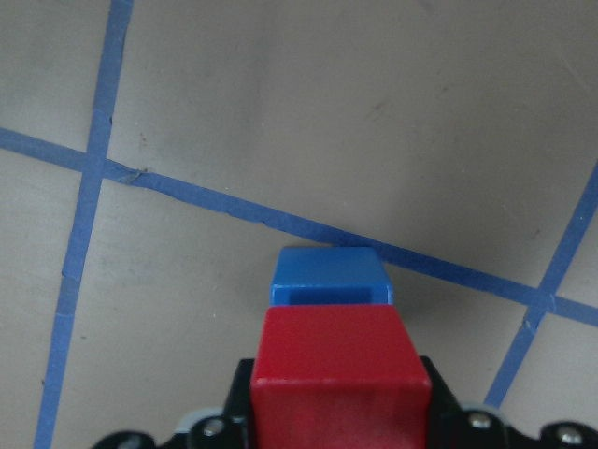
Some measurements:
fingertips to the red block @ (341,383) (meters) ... 0.042
